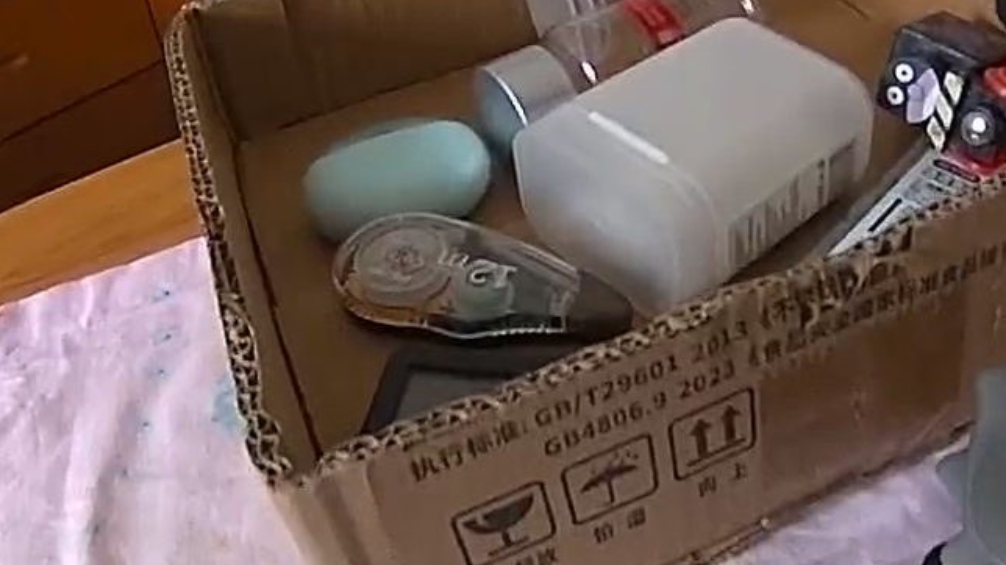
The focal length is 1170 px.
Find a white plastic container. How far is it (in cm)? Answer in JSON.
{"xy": [695, 158], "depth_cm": 29.7}
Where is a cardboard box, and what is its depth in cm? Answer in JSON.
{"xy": [478, 525], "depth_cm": 23.2}
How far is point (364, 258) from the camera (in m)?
0.322
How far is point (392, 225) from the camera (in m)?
0.329
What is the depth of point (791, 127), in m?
0.310
